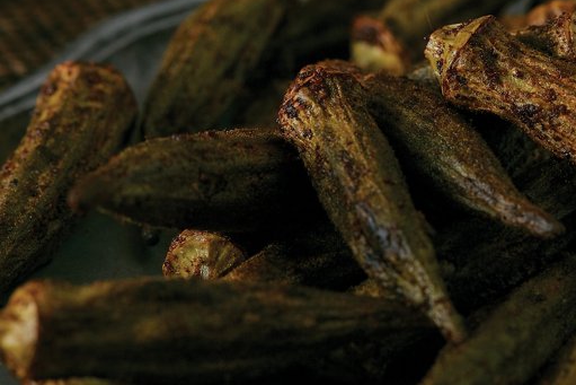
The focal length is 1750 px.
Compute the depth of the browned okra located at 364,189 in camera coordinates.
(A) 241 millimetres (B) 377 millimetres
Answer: B
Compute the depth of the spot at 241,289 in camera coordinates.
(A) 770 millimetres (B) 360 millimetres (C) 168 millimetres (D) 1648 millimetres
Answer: B
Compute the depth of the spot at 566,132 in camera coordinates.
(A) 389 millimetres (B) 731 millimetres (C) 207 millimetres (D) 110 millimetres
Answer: A
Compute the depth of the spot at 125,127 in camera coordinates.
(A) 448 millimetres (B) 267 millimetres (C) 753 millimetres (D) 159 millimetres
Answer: A
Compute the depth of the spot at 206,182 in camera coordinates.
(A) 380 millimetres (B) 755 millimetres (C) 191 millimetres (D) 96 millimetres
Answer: A
